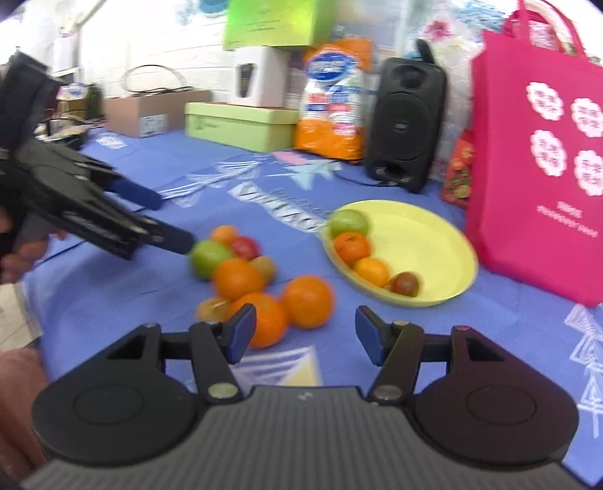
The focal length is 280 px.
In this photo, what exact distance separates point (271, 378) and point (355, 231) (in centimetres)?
17.3

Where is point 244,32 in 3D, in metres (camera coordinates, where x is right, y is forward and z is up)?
(-0.144, 0.518, 0.506)

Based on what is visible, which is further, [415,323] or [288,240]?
[288,240]

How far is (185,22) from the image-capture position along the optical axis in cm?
66.8

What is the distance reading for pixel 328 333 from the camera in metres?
0.21

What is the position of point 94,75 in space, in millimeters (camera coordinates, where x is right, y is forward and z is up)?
(-1315, 1132, 1055)

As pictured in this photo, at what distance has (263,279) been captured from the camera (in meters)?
0.22

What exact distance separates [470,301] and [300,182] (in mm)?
305

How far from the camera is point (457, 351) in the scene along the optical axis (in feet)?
0.23

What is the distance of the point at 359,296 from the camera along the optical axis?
0.25 m

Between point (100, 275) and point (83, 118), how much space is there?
61.60 inches

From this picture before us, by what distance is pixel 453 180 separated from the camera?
1.356 feet

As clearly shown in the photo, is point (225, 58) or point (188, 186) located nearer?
point (188, 186)

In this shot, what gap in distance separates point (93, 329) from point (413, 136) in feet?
1.61

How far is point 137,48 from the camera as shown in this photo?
0.84m

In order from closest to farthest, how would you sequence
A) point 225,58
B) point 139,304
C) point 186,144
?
point 139,304
point 186,144
point 225,58

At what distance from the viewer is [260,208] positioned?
365mm

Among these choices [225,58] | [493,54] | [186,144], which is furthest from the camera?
[225,58]

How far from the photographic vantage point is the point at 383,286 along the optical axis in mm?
251

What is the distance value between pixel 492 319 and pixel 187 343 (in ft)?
0.91

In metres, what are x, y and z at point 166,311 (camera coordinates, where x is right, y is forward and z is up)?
(-0.116, 0.210, -0.056)

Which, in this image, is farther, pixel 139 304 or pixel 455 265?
pixel 455 265

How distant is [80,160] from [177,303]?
6.28 inches
